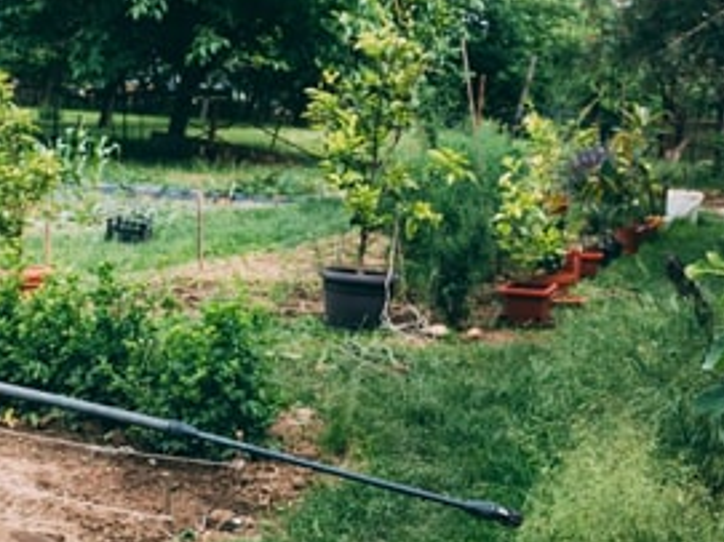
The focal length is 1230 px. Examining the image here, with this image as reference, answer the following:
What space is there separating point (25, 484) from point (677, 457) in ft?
8.10

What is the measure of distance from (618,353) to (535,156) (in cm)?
343

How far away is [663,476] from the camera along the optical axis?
3.54 meters

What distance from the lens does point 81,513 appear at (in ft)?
14.6

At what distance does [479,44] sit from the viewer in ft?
87.7

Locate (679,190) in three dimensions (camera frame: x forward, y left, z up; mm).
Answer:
(17415, -4224, 1050)

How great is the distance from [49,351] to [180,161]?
45.7 feet

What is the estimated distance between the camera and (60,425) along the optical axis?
5385 mm

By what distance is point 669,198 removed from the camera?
15203mm

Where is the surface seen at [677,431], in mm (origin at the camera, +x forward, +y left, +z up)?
(4066, -995, -515)

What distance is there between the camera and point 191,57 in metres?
17.0

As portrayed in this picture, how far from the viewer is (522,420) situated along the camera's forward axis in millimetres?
5153

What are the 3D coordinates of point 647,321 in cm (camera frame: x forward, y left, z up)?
(587, -130, -24)

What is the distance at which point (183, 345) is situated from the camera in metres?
5.05

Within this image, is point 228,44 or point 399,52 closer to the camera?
point 399,52

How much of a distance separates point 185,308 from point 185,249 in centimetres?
263

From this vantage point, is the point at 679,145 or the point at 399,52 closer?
the point at 399,52

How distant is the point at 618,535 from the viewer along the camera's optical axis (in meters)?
3.00

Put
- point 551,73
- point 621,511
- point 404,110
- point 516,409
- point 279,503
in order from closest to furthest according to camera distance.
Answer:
point 621,511 < point 279,503 < point 516,409 < point 404,110 < point 551,73

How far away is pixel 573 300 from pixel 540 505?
5248 millimetres

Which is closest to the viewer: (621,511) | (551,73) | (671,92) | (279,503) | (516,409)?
(621,511)

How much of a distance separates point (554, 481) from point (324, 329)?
356cm

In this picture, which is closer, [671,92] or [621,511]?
[621,511]
